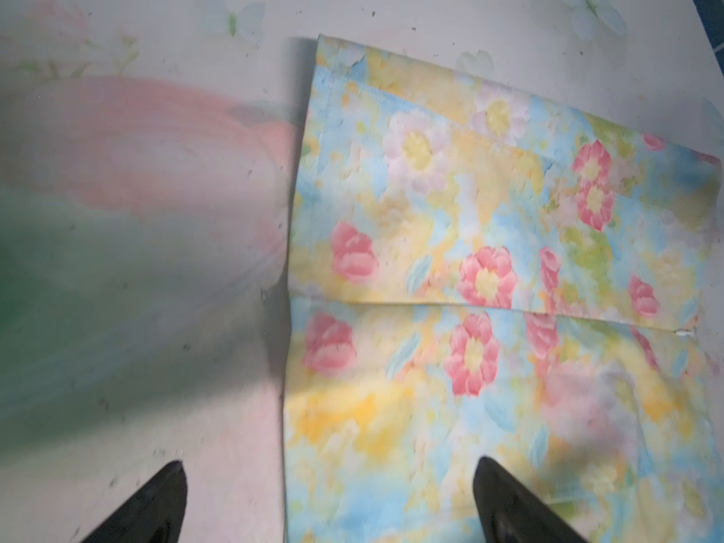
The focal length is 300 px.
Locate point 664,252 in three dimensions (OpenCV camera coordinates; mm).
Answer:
(283, -15, 323)

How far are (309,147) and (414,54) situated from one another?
12.1 centimetres

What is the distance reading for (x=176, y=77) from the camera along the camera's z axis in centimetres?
17.3

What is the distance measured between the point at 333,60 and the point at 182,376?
20.4cm

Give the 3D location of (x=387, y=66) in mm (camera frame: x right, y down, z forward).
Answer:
(16, -132, 224)

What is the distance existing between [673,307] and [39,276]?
0.476 meters

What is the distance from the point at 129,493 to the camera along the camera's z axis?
124 millimetres

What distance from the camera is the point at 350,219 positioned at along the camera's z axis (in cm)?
19.6

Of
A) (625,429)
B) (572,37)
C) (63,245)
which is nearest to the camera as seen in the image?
(63,245)

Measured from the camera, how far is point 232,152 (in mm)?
177

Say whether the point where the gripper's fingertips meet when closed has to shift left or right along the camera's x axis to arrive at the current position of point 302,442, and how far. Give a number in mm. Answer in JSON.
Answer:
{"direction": "left", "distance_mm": 22}

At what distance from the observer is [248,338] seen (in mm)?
159

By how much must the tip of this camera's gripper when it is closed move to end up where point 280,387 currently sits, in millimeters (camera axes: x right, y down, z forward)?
(-35, 3, 71)

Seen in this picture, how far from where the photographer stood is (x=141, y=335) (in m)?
0.139

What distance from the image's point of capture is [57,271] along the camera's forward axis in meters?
0.130

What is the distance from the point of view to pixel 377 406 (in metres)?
0.180

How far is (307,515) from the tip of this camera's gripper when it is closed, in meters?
0.092

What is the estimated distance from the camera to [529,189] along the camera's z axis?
0.265 m

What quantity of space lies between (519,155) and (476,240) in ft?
0.271

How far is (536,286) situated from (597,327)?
0.226 ft

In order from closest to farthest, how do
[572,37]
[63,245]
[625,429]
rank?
[63,245] < [625,429] < [572,37]

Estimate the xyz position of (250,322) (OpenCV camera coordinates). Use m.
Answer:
(-0.062, 0.027, 0.161)

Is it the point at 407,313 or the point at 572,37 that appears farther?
the point at 572,37

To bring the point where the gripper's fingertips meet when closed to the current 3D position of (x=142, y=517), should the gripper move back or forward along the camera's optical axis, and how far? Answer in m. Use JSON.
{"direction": "back", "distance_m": 0.028}

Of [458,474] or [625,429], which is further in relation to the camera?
[625,429]

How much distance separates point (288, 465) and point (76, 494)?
0.314 ft

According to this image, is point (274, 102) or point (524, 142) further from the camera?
point (524, 142)
